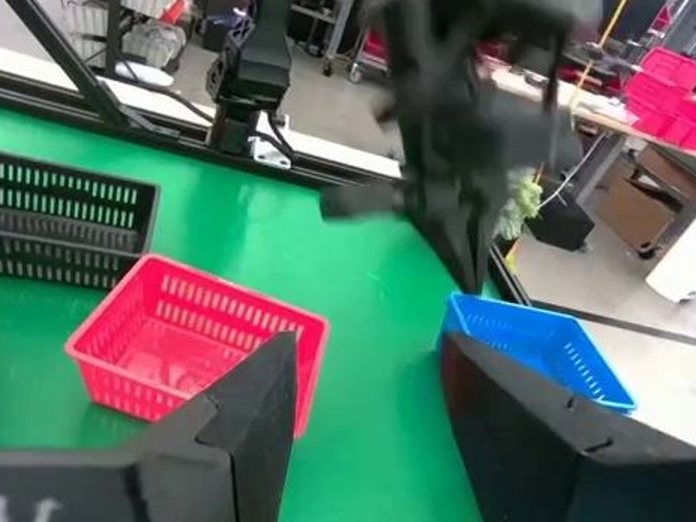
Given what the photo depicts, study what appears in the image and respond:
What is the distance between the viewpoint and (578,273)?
2735 mm

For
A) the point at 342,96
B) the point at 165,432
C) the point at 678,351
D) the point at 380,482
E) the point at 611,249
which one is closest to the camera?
the point at 165,432

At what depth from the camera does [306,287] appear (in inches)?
19.28

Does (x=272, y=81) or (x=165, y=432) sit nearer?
(x=165, y=432)

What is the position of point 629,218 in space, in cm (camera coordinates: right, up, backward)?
(188.4, 28.6, -337.6)

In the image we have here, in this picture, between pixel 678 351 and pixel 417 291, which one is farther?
pixel 678 351

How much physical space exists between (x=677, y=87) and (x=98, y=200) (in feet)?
9.289

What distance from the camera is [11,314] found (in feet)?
1.111

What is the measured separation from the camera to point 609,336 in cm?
229.9

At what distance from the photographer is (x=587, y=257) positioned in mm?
2947

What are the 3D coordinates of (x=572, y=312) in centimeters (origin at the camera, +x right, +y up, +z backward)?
(105.4, -24.5, -235.4)

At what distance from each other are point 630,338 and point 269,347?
265.8 centimetres

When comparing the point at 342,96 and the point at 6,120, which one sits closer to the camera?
the point at 6,120

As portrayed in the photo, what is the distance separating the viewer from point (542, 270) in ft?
8.515

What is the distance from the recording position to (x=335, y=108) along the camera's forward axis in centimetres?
350.5

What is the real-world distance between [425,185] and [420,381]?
0.675ft

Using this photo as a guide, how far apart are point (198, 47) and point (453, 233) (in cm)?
369.9

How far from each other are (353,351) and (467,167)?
0.672ft

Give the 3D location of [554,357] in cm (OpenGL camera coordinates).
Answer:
(20.9, -9.8, -50.5)

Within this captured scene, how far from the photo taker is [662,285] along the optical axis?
2941mm

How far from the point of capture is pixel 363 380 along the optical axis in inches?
16.40

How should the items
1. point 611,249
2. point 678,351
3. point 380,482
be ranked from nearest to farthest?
point 380,482 < point 678,351 < point 611,249

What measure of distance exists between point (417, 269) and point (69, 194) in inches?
14.92
